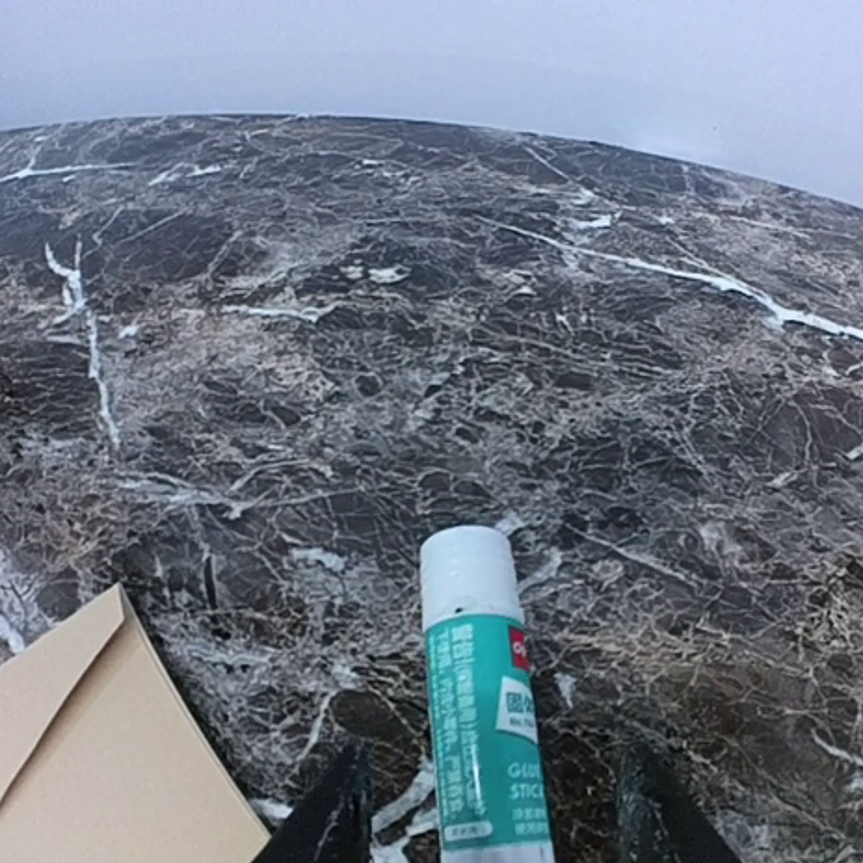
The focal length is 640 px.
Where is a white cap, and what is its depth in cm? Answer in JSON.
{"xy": [465, 562], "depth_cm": 14.8}
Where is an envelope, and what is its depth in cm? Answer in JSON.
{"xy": [69, 776], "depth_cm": 12.0}
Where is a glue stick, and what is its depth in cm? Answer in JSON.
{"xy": [495, 826], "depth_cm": 11.0}
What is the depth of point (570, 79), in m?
0.356
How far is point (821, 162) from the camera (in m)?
0.359
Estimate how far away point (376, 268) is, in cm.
25.6
